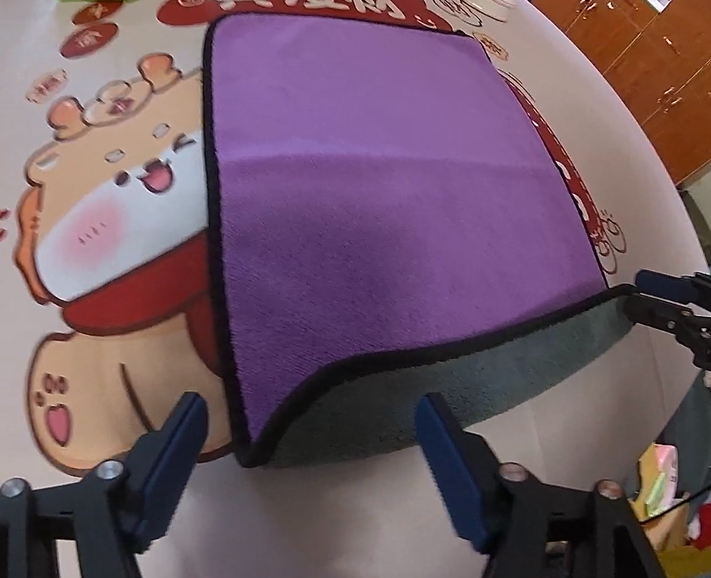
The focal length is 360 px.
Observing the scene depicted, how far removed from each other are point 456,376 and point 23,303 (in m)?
0.222

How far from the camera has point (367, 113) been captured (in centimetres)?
22.6

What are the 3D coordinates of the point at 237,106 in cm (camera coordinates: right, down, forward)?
(-6.9, -11.5, 19.7)

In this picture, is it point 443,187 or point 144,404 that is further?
point 443,187

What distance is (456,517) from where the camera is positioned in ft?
0.250

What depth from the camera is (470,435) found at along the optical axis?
0.091 m

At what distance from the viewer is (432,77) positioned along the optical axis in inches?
10.64

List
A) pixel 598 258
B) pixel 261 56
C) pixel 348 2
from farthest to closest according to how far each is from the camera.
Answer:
pixel 348 2
pixel 598 258
pixel 261 56

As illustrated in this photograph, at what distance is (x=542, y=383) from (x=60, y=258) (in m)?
0.272

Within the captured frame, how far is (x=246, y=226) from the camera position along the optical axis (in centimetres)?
17.2

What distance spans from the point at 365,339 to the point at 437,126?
17.2 centimetres

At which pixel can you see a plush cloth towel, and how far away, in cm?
[369, 190], 20.2 cm

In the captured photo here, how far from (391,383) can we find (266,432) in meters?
0.057

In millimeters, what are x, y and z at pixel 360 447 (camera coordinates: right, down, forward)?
(3, 65, 139)

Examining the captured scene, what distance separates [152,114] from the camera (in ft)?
0.603

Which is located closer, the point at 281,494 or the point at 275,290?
the point at 281,494

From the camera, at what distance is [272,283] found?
0.544ft

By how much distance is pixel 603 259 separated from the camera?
0.889ft
